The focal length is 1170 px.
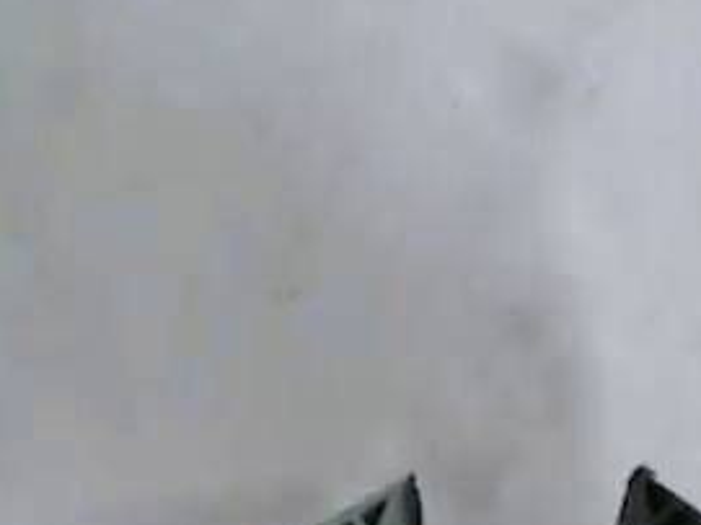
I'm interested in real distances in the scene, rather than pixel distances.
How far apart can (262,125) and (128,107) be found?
0.014 metres

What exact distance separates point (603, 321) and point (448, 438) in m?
0.022

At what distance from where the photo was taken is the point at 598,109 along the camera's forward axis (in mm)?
126

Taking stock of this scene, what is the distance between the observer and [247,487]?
133mm

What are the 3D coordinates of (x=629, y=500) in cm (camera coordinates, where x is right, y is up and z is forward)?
(2.8, -2.4, 11.6)

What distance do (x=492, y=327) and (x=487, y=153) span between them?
1.9 centimetres

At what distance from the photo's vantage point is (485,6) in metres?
0.126

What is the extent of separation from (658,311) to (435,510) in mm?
34

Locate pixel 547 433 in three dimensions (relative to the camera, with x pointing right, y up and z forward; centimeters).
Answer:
(2.2, -1.9, 12.9)

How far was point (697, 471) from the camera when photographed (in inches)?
5.05

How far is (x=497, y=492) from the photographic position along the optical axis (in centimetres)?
13.1

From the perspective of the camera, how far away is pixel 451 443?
0.131m

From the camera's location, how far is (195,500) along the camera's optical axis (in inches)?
5.28

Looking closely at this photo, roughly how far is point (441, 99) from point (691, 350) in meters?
0.039

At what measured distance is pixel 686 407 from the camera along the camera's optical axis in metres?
0.128

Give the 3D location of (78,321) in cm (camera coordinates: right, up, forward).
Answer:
(-3.0, -0.7, 13.4)

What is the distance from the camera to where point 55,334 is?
13.4 cm
